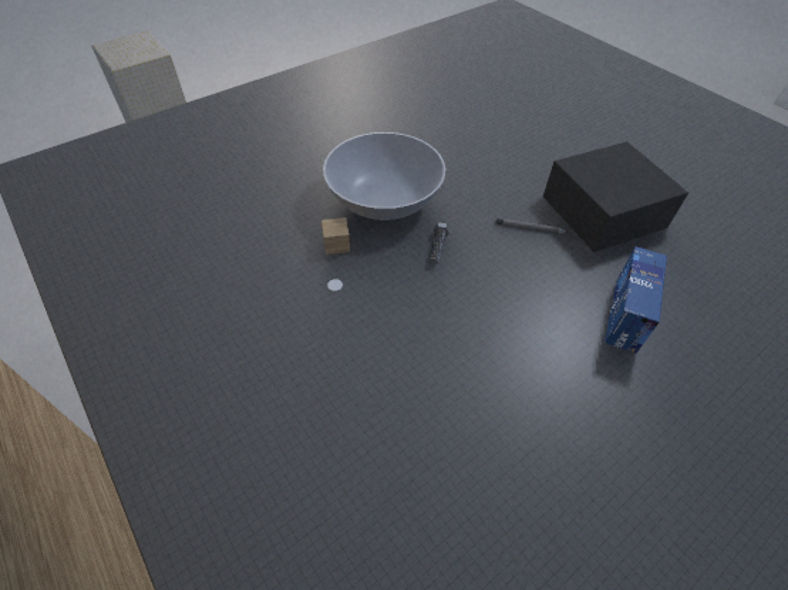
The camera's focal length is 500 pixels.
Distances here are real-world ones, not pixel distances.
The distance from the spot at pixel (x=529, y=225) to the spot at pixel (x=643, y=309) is 20 centimeters.
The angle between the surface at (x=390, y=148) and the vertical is 28 degrees.
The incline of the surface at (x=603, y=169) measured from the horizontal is 0 degrees.
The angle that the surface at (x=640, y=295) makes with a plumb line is 90 degrees.
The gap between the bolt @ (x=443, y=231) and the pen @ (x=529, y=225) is 7 centimeters.
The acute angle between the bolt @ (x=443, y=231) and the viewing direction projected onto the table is 12 degrees.
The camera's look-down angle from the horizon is 52 degrees.
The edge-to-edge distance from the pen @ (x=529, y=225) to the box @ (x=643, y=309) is 9 centimeters.
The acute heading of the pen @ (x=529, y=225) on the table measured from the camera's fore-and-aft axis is 79 degrees.
